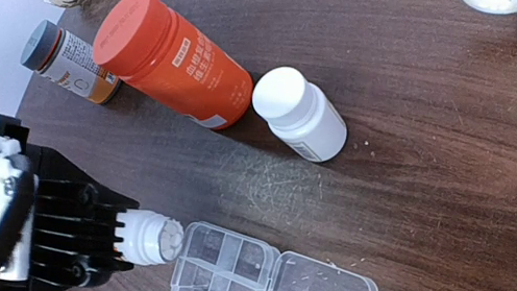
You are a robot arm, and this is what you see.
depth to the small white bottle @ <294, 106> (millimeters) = 159
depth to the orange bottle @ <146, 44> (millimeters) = 169
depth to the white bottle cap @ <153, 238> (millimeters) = 183
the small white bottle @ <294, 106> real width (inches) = 1.3
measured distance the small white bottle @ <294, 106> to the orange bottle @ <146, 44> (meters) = 0.088
